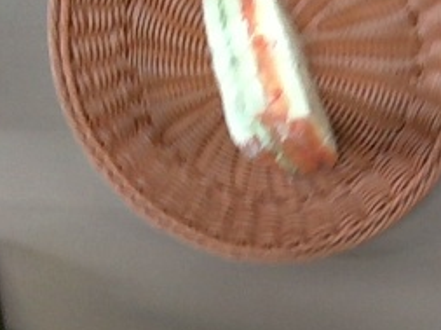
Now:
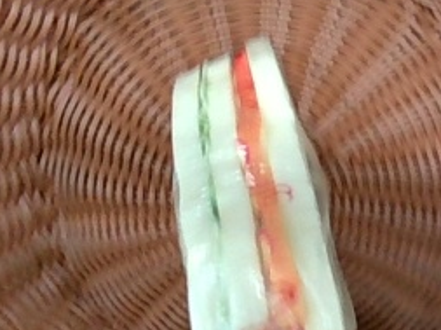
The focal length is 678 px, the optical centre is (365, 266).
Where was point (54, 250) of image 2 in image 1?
[144, 115]
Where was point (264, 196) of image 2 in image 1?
[260, 45]
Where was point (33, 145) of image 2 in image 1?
[122, 46]
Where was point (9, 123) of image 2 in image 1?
[107, 32]
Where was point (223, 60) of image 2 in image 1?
out of view
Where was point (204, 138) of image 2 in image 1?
[224, 20]
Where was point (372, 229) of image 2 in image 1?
[339, 72]
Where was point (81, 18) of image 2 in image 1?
out of view
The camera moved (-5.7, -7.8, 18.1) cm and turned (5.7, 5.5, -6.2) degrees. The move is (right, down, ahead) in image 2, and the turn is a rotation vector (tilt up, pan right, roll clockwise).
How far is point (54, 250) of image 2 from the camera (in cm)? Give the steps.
Same point in image 1: (144, 115)
Lens distortion: small
Corrected for the turn = (144, 115) rotated by (-5.7, -5.5, 6.2) degrees = (89, 154)
Shift in y = 154 − 250 = -96 px
Pixels from centre = 154 − 266 = -112 px
Depth = (focal length × move down − pixels from centre × move ahead) ÷ shift = (678 × (-7.8) − (-112) × 18.1) ÷ (-96) = (-5288.4 − (-2027.2)) ÷ (-96) = -3261.2 ÷ (-96) = 34.0 cm
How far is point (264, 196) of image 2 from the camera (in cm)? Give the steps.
Same point in image 1: (260, 45)
Lens distortion: small
Corrected for the turn = (260, 45) rotated by (-5.7, -5.5, 6.2) degrees = (217, 101)
Shift in y = 101 − 196 = -95 px
Pixels from centre = 101 − 266 = -165 px
Depth = (focal length × move down − pixels from centre × move ahead) ÷ shift = (678 × (-7.8) − (-165) × 18.1) ÷ (-95) = (-5288.4 − (-2986.5)) ÷ (-95) = -2301.9 ÷ (-95) = 24.2 cm
